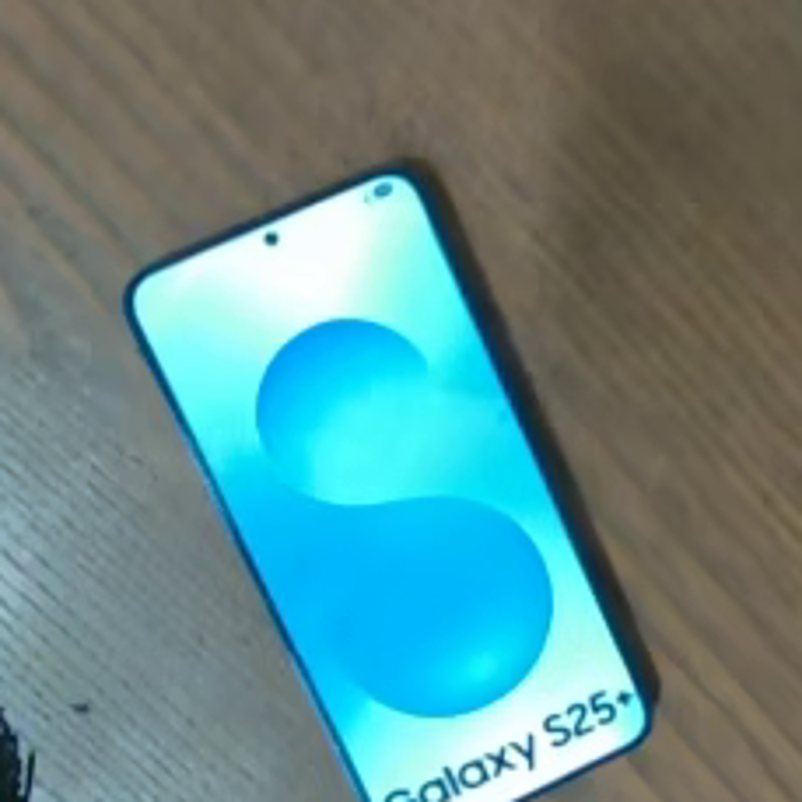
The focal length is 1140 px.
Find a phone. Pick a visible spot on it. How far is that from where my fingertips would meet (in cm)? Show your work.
Where the fingertips would meet: pixel (536, 789), depth ≈ 9.5 cm
Phone: pixel (316, 327), depth ≈ 27.0 cm
Ahead = object depth - fingertip depth = 27.0 - 9.5 = 17.5 cm
Right of the fingertips ≈ -5.4 cm
Down from the fingertips ≈ -4.8 cm
Total distance = sqrt(ahead^2 + right^2 + down^2) = sqrt(17.5^2 + (-5.4)^2 + (-4.8)^2) = 18.9 cm
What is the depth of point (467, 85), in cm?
28.0
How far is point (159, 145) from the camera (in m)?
0.268
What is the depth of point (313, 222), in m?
0.268
